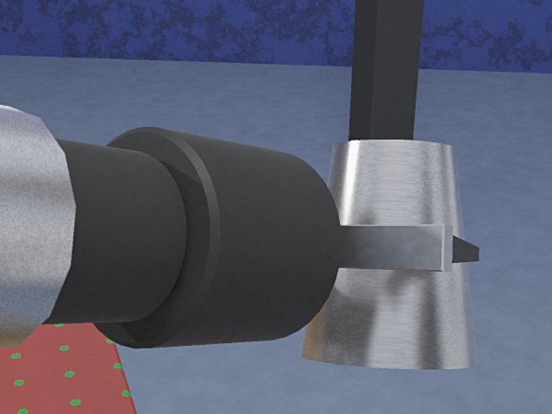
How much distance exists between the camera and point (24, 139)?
20.2 centimetres

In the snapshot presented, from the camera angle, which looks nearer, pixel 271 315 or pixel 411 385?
pixel 271 315

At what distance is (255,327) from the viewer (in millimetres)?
269

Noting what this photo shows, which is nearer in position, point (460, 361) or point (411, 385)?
point (460, 361)

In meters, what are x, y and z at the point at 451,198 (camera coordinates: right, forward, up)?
(0.068, 0.347, 0.003)

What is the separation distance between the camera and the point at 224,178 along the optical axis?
24.7 cm

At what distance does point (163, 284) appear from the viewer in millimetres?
238

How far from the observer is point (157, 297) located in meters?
0.240

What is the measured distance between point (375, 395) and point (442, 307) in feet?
4.259

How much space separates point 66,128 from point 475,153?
1273mm

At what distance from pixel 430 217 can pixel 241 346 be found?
1.422 metres

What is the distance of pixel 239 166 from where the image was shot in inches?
10.09

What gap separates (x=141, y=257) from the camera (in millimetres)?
228

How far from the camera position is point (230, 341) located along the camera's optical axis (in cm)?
27.6

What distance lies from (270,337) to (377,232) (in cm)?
4.8

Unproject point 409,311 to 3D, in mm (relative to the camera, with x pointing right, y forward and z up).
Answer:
(49, 330, -38)

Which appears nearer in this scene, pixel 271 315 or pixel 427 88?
pixel 271 315

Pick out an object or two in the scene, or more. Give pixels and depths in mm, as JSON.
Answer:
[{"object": "cup", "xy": [395, 300], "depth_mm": 330}]
